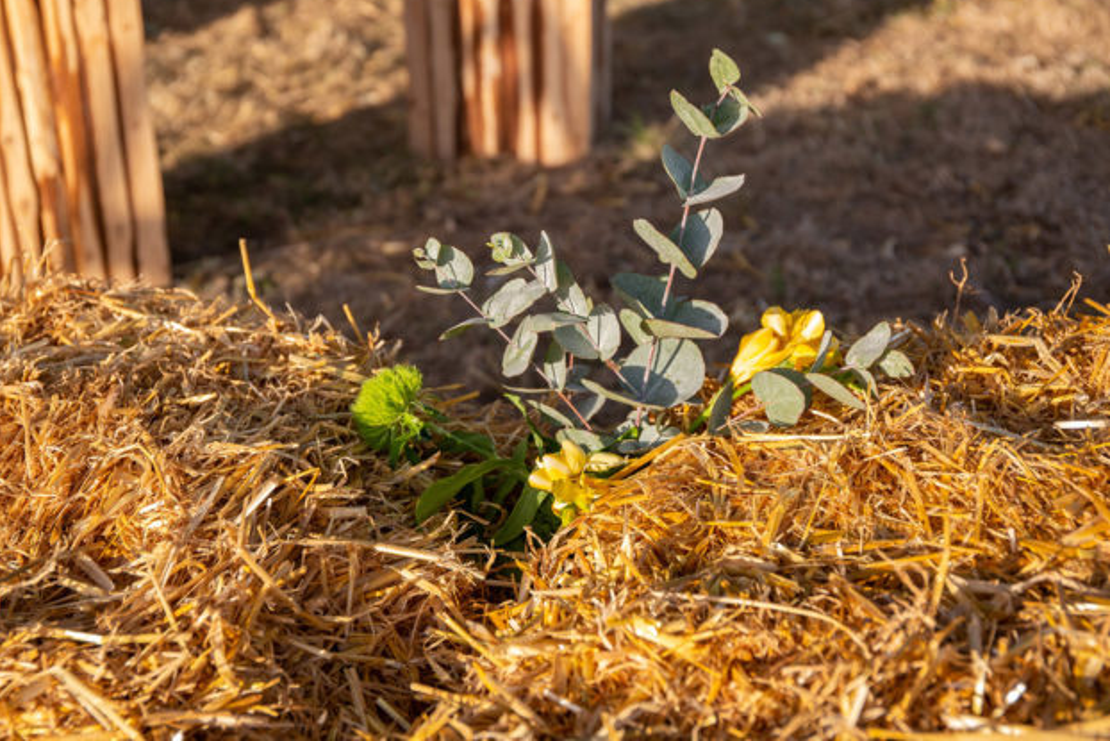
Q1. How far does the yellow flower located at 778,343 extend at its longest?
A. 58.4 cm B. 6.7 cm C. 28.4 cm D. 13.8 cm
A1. B.

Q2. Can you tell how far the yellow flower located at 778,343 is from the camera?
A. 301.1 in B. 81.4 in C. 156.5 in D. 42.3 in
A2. D.

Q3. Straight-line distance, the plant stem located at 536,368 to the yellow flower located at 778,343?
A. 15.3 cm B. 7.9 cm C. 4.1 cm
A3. A.

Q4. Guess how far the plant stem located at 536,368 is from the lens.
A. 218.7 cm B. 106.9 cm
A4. B.

